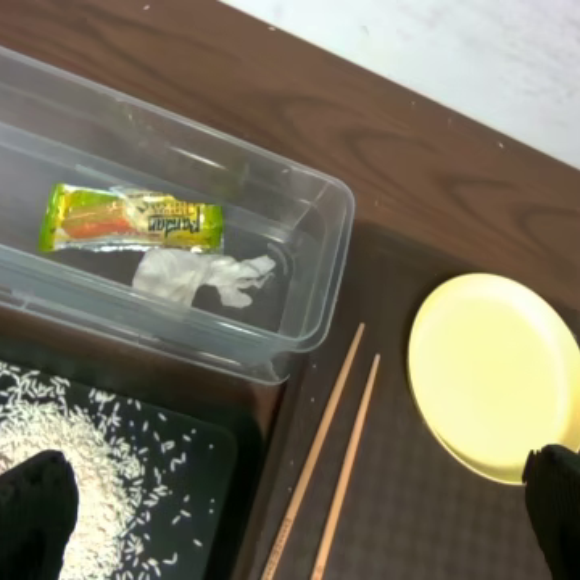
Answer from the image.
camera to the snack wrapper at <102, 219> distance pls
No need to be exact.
40 centimetres.
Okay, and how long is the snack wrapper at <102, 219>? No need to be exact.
13 centimetres.
